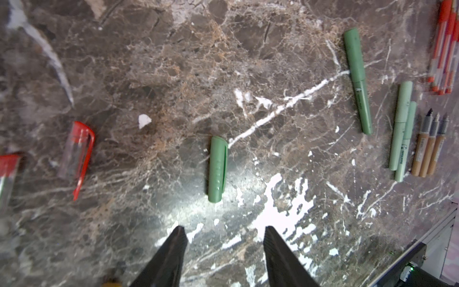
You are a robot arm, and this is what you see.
<question>Does the extended centerline of the gripper come within 10 mm of the dark green pen cap located at x=219, y=145? True or false?</question>
<answer>false</answer>
<question>How far is the dark green pen cap located at x=219, y=145 in front of your fingers, counting only the gripper's forward direction?</question>
<answer>Depth-wise, along the approach, the dark green pen cap located at x=219, y=145 lies in front of the fingers by 65 mm.</answer>
